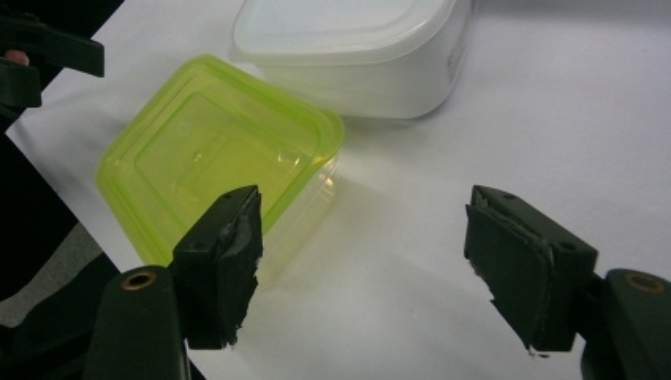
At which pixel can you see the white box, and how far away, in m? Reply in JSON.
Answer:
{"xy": [364, 48], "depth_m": 0.152}

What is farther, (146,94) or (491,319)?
(146,94)

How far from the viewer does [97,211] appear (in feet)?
0.951

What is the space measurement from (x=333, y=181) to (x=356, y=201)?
0.022 metres

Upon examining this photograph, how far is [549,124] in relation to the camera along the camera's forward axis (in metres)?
0.170

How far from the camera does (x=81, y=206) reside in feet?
0.992

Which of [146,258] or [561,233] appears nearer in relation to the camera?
[561,233]

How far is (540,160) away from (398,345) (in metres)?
0.111

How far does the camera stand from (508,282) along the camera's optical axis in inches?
3.19

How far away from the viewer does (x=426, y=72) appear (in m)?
0.165

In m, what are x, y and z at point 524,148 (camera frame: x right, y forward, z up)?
(0.094, 0.170, 0.021)

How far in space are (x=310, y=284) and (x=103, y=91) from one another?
347mm

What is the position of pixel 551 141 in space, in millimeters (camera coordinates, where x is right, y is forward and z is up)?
(105, 166, 23)

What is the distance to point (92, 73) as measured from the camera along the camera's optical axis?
0.842 feet

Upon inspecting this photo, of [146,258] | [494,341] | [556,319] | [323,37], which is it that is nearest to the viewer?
[556,319]

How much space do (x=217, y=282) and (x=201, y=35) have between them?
34.5 cm

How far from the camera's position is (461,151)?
182 mm

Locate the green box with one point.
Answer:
[214, 149]

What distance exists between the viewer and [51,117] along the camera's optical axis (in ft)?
1.303
